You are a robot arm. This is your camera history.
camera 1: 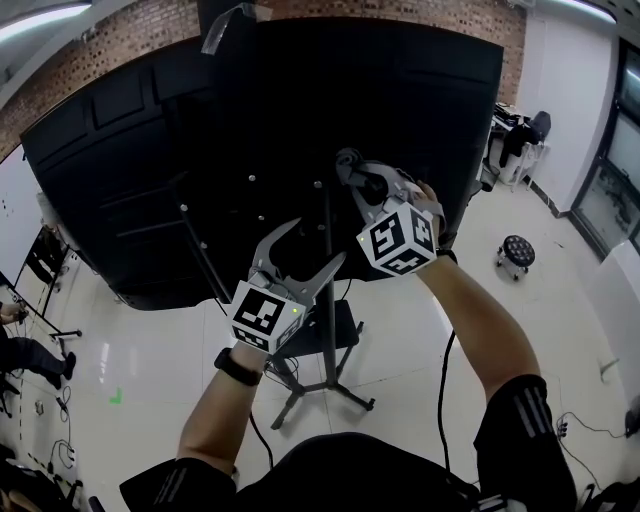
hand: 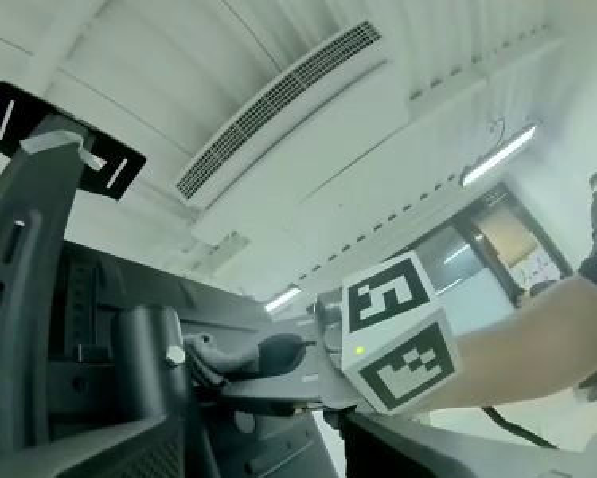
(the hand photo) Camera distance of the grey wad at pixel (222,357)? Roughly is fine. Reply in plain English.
Looking through the camera, the grey wad at pixel (222,357) is about 0.16 m away.
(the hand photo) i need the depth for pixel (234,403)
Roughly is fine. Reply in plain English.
The distance between the lens and pixel (234,403) is 0.16 m.
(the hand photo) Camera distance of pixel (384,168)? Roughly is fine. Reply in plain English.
Along the camera's viewing axis, pixel (384,168) is 2.45 m out.
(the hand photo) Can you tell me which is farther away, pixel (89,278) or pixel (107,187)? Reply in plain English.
Comparing pixel (107,187) and pixel (89,278), the more distant object is pixel (107,187).
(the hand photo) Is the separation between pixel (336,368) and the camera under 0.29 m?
yep
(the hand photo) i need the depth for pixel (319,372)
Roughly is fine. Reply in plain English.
The depth at pixel (319,372) is 0.15 m.
